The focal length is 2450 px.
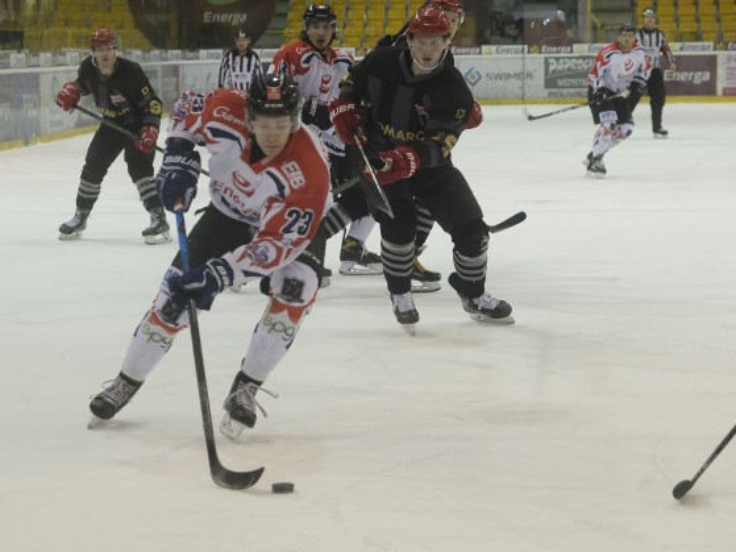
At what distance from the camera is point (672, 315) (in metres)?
8.53

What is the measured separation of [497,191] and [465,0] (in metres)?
18.3

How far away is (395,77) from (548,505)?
3.13m

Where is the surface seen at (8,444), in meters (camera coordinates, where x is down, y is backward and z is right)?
(0.39, -5.67, -0.83)

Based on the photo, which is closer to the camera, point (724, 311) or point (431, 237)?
point (724, 311)

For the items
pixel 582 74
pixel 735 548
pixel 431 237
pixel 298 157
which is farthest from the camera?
pixel 582 74

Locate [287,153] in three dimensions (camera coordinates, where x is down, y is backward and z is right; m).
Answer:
(-0.27, -5.47, -0.18)

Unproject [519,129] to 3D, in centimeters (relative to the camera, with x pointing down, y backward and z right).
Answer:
(-149, -2497, 154)

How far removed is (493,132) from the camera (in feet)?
80.1

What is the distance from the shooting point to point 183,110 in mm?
6094

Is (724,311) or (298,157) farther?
(724,311)

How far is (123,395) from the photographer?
588cm

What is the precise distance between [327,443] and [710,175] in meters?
11.5

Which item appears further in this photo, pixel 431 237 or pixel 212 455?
pixel 431 237

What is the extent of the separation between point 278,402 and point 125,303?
2731mm

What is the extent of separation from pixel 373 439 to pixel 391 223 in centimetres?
248

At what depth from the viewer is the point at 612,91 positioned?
17720mm

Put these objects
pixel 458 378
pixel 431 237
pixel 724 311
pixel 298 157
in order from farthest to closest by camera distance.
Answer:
pixel 431 237 → pixel 724 311 → pixel 458 378 → pixel 298 157

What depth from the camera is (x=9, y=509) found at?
4.80m

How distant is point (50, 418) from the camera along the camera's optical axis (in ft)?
20.0

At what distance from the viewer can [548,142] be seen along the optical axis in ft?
72.3

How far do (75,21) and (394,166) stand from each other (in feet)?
66.2

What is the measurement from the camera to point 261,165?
5567mm
